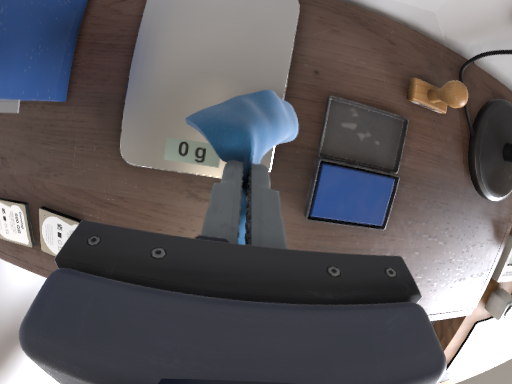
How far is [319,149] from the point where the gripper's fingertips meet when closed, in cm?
14.9

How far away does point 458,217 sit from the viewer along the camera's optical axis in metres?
0.331

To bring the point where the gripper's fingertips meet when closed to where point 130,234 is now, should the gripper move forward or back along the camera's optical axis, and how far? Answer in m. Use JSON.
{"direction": "back", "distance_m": 0.091}

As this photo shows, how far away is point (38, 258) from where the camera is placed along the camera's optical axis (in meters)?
0.312

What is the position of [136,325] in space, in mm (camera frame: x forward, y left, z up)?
(48, 26, -29)

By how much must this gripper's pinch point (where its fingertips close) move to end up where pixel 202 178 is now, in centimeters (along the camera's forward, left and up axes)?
(13.2, 5.4, 0.6)

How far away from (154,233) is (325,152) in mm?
250

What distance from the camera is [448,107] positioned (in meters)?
0.287

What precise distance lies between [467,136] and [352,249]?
0.805 ft

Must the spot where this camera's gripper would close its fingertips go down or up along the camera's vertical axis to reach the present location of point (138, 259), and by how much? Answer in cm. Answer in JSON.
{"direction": "down", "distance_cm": 2.8}

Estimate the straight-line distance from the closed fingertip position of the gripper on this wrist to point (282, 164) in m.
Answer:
0.140

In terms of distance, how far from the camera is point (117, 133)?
276mm

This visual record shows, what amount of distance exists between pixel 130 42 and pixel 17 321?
3.391ft

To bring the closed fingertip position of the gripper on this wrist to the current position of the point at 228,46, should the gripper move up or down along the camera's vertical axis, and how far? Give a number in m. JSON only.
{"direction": "up", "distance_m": 0.140}

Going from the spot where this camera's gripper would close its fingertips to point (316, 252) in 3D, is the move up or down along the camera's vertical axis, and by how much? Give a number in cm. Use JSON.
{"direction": "down", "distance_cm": 2.8}

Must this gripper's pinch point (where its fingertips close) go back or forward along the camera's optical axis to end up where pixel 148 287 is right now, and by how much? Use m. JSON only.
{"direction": "back", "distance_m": 0.103}

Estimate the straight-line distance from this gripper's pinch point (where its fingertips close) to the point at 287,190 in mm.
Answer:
148

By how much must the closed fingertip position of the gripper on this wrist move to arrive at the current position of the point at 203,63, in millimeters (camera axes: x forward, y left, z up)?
(84, 47, 123)

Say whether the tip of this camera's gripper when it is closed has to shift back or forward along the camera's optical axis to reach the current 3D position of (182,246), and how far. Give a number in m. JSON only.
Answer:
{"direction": "back", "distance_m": 0.091}

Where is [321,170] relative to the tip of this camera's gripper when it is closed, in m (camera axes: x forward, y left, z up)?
(0.123, -0.079, 0.014)
